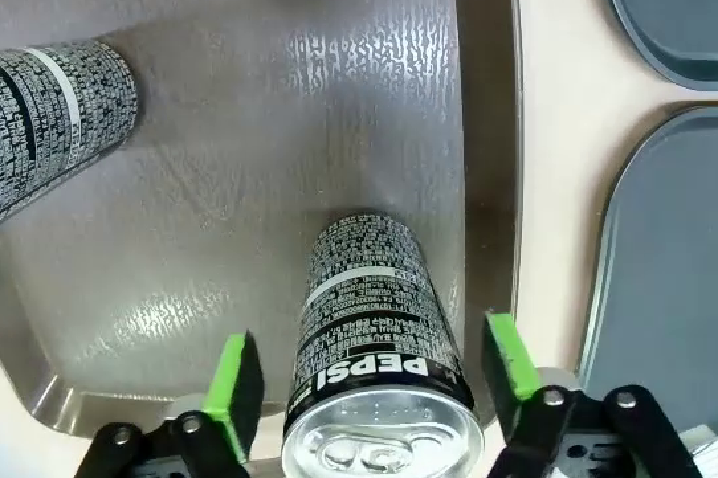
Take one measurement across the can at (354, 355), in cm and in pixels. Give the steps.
True size ≈ 4.5 cm
Opposite edges: (297, 354), (458, 358)
Apparent size = √((458 − 297)² + (358 − 354)²) = 161 px
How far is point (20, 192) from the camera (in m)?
0.110
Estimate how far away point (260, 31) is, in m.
0.186
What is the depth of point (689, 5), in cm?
17.8
